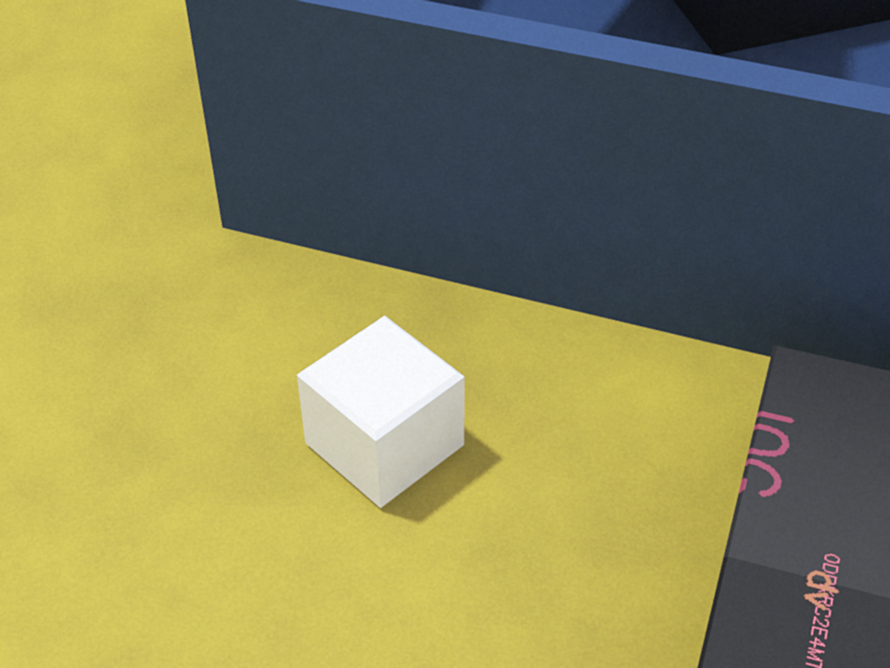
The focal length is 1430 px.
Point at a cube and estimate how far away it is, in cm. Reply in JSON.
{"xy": [382, 410], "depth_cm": 29.7}
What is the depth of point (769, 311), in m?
0.330
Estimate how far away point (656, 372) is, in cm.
33.7
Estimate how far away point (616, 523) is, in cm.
30.7
